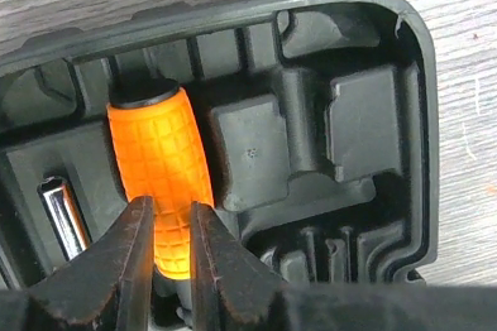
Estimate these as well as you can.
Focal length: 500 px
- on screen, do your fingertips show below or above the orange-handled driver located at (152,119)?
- below
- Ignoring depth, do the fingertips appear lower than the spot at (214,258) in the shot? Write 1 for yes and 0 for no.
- 0
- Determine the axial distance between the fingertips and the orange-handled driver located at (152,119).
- 1.4cm
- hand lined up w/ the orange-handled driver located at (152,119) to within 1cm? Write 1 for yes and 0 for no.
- 0
